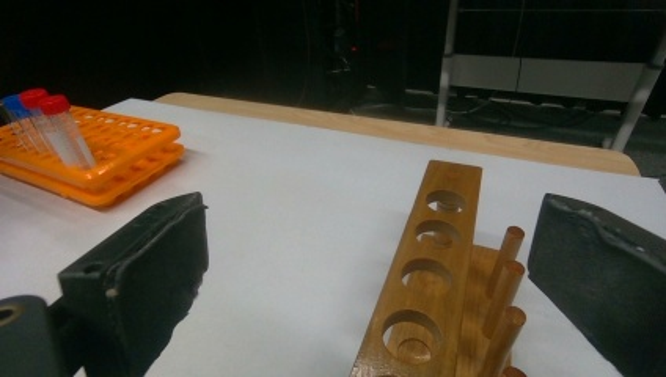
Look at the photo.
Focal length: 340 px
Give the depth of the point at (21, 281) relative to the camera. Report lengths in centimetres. 28.3 cm
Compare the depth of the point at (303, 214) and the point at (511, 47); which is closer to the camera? The point at (303, 214)
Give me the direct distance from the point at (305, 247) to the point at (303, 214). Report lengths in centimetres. 4.4 cm
